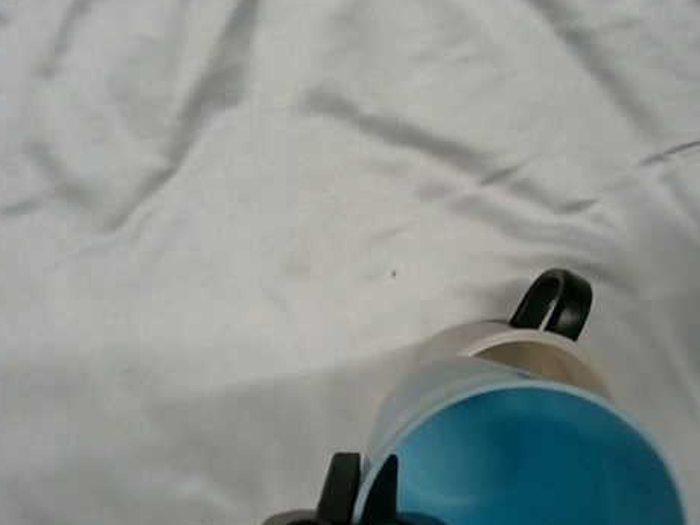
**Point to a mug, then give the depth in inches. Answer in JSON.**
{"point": [518, 349], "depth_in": 11.4}

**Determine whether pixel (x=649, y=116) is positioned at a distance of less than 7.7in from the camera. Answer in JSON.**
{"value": false}

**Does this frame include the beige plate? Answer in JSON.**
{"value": false}

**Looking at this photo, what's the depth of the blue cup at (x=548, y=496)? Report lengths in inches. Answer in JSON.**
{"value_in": 7.3}

